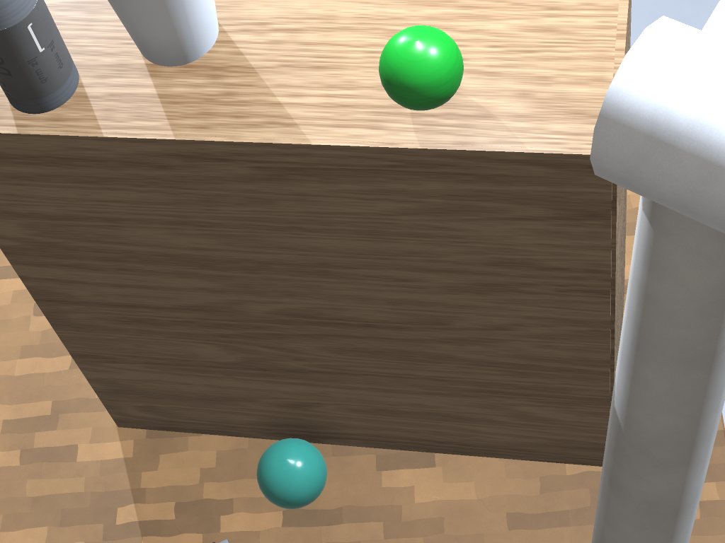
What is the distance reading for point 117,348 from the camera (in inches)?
49.46

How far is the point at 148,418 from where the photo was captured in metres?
1.38

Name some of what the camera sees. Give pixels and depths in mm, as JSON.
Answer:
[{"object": "ball", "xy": [292, 473], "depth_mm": 1283}]

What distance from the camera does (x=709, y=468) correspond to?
4.245 ft

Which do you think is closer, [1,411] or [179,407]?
[179,407]

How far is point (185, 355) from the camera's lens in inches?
49.14

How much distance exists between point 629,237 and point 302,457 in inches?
16.58

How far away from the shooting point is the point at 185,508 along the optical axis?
1350 millimetres

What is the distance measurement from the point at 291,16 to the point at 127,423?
54.7 cm

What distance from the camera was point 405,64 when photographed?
0.90 metres

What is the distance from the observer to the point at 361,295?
110.8 centimetres

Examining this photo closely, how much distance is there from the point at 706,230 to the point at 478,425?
610 mm

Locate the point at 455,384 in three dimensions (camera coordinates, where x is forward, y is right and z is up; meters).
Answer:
(1.214, 0.081, -0.099)

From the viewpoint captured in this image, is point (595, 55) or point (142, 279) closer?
point (595, 55)

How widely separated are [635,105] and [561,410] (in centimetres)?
60.0

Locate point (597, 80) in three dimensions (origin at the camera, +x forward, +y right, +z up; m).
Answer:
(0.939, 0.159, 0.129)

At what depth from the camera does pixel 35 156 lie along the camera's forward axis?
1.01 meters

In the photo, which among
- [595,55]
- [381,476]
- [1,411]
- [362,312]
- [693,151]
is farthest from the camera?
[1,411]
